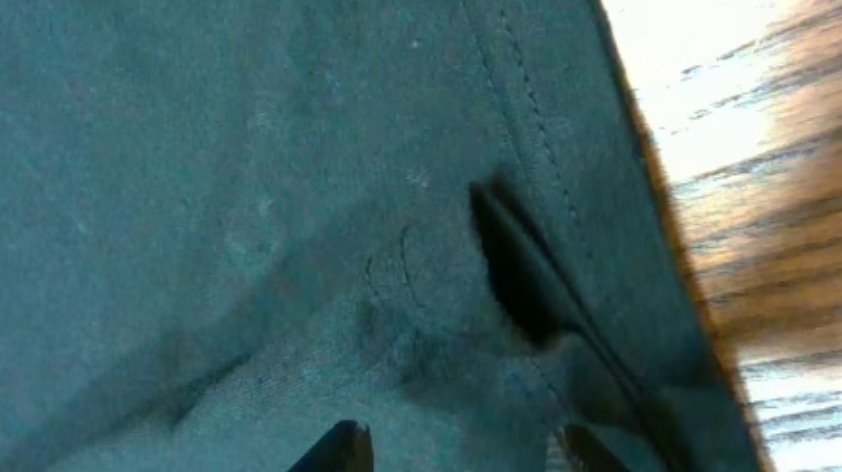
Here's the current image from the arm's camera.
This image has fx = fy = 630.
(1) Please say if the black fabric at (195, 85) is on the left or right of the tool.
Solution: left
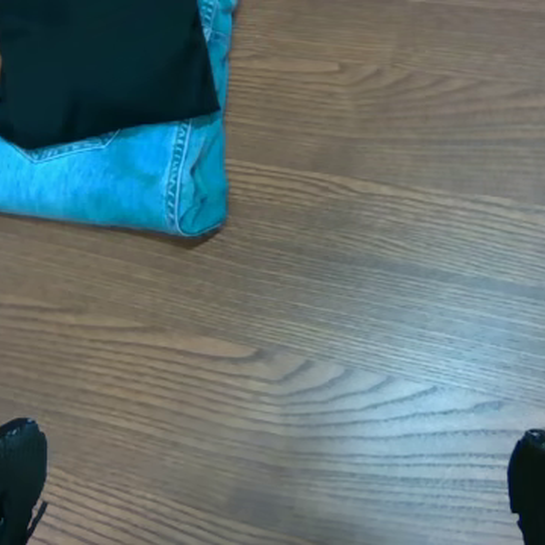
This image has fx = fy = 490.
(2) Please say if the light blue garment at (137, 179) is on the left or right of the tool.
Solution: left
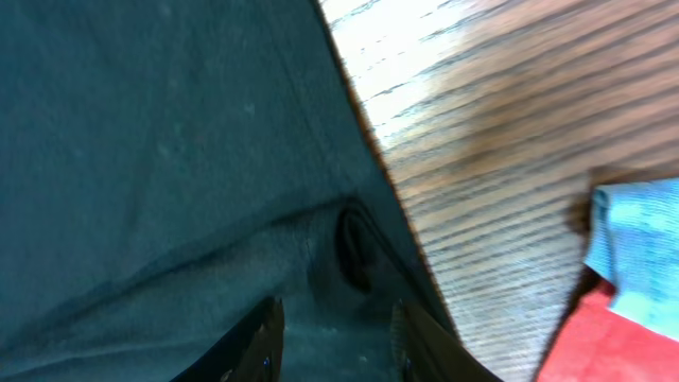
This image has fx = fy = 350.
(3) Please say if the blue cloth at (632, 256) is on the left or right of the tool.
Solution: right
